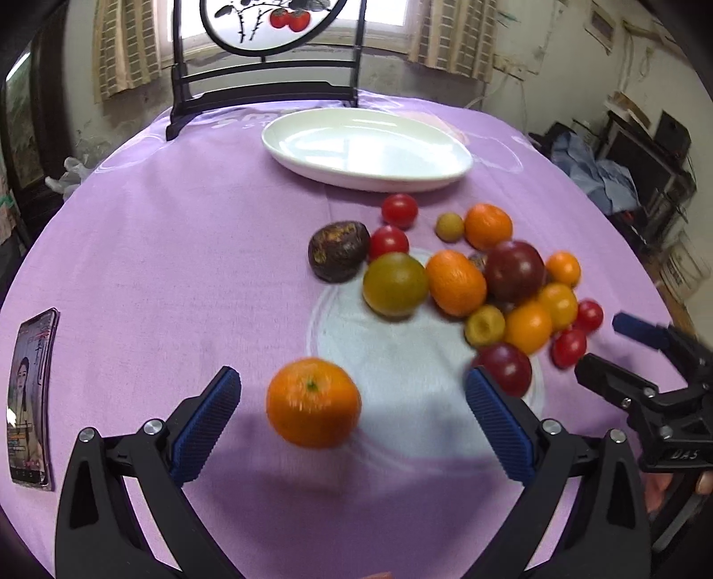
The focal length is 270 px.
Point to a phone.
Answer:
[31, 401]

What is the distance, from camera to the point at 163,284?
0.553 feet

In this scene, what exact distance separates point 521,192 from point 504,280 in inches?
10.06

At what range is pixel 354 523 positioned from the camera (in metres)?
0.096

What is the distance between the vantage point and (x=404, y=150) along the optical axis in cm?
33.3

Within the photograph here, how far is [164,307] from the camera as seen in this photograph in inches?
6.18

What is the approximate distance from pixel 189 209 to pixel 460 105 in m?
1.229

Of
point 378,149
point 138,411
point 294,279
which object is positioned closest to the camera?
point 138,411

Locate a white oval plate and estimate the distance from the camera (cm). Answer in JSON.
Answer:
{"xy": [370, 149], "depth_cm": 32.3}

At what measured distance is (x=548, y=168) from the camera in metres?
0.397

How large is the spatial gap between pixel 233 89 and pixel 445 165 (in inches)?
16.56

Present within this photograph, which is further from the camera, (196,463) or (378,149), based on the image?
(378,149)

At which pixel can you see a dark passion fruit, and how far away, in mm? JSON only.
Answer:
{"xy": [339, 252], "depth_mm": 172}

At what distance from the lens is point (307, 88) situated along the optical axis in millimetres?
406

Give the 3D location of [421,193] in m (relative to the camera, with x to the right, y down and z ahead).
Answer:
(0.073, -0.105, 0.269)

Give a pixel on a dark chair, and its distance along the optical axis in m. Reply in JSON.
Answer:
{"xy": [268, 89], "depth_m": 0.395}

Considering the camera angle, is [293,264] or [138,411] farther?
[293,264]

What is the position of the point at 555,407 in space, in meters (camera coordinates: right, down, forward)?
(0.138, 0.078, 0.136)

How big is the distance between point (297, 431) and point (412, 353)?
8.4 centimetres

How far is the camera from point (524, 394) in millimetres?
118

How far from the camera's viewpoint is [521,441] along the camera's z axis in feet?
0.199
